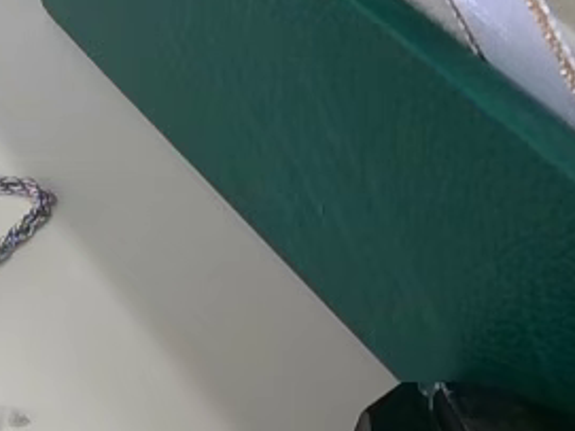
Relative to the camera, the surface at [421, 243] sits at a depth of 8.6 centimeters.
Measured from the camera, the surface at [531, 192] is 6.8 centimeters away.
The surface at [531, 192] and the surface at [425, 226] sit about 1.7 centimeters from each other.
In camera coordinates, the surface at [285, 270] has a depth of 12.9 centimeters.
Between the surface at [200, 398] and the surface at [425, 226], the one that comes first in depth is the surface at [425, 226].
From where the picture was taken, the surface at [115, 334] is about 12.4 centimeters away.
The camera is separated from the surface at [153, 187] by 14.2 centimeters.
